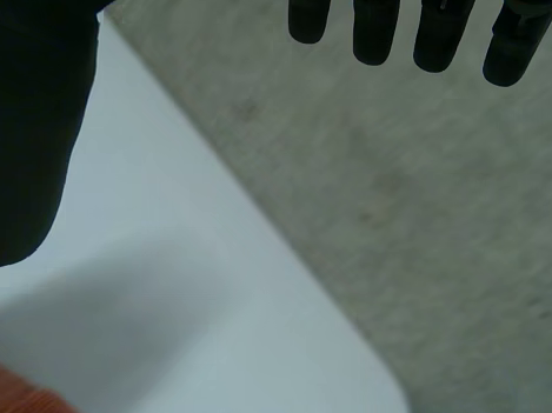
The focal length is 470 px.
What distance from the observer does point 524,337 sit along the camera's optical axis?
1.867 feet

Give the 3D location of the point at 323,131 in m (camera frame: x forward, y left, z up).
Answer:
(0.584, -0.059, 0.094)

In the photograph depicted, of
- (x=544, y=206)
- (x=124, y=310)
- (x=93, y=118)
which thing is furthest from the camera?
(x=544, y=206)

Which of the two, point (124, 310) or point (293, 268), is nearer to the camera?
point (124, 310)

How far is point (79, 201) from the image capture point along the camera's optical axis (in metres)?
0.356

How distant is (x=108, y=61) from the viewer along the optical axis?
0.546 m

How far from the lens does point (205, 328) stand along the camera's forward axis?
1.234ft

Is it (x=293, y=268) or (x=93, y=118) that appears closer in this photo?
(x=93, y=118)

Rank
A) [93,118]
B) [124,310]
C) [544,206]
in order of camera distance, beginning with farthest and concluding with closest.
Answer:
1. [544,206]
2. [93,118]
3. [124,310]

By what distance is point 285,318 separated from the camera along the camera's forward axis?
19.45 inches

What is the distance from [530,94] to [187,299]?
428mm

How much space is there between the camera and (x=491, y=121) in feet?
1.731

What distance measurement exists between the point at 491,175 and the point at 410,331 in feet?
0.746

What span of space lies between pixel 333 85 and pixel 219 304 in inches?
12.00

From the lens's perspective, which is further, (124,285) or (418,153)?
(418,153)

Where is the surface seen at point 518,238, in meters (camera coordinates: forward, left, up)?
(0.547, -0.292, -0.038)

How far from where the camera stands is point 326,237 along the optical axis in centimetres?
61.3

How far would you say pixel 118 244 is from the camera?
361mm

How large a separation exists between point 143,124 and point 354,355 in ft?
1.227

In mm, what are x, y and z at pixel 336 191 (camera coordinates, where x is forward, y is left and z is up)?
(596, -77, 19)

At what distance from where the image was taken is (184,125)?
0.606m

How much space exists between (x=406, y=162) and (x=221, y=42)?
27.5 cm

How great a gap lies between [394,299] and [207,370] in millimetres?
333
